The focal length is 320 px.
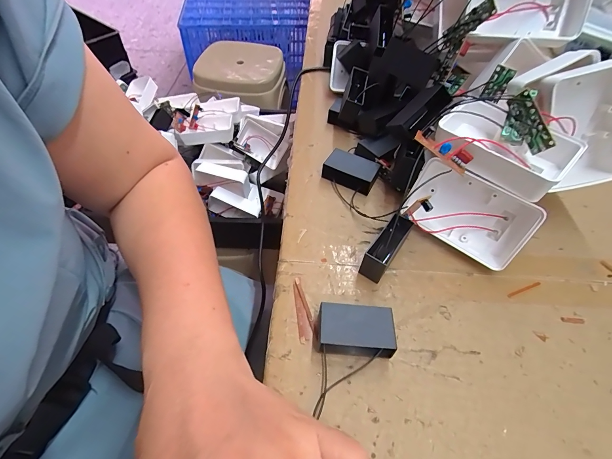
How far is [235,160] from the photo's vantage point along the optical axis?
0.577 m

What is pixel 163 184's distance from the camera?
0.248 metres

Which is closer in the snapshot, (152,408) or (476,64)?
(152,408)

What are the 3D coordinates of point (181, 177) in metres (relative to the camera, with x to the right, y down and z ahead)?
(-0.105, -0.044, 0.267)

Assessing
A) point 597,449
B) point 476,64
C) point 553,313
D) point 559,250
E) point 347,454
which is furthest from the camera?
point 476,64

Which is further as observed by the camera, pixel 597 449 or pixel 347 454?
pixel 597 449

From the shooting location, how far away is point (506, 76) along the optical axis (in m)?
0.260

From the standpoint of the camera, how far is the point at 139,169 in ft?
0.768

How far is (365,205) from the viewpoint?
28.8 cm

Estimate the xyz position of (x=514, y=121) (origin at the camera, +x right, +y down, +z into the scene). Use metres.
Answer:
(0.155, -0.080, 0.235)

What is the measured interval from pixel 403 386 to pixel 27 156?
24.0 centimetres

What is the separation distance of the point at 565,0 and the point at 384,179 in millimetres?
208

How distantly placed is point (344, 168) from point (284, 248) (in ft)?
0.313

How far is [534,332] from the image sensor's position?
0.225 meters

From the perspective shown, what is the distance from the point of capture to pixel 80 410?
9.72 inches

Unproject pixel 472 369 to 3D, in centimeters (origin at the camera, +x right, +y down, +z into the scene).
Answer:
(10.9, 9.2, 20.8)

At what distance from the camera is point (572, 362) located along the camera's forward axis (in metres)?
0.214

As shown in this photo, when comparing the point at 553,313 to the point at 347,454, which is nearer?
the point at 347,454

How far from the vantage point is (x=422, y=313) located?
23.1cm

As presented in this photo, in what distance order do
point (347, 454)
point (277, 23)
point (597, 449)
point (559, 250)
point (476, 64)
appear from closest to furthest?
point (347, 454), point (597, 449), point (559, 250), point (476, 64), point (277, 23)

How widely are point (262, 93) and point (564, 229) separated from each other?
928 mm

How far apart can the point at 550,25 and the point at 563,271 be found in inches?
8.48

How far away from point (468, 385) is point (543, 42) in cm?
27.8
